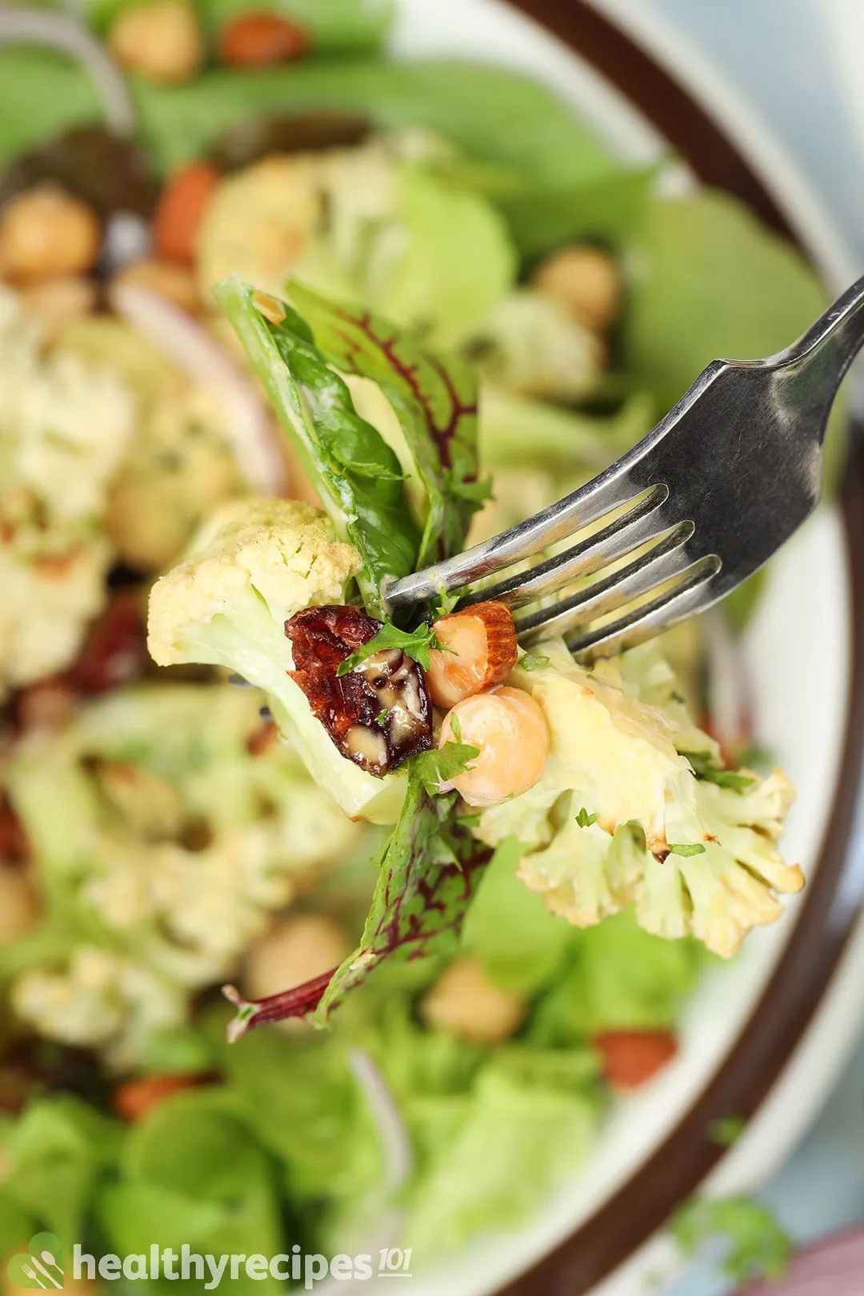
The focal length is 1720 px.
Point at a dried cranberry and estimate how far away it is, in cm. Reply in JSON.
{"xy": [363, 694], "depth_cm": 16.3}
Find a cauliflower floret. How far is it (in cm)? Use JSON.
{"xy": [644, 810], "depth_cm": 16.2}
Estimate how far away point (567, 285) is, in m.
0.31
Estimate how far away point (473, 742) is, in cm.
16.0
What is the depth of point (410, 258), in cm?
29.7
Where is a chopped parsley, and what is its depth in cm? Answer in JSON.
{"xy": [738, 1233], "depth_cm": 27.6}
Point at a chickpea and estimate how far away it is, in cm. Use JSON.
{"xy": [499, 744], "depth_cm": 16.0}
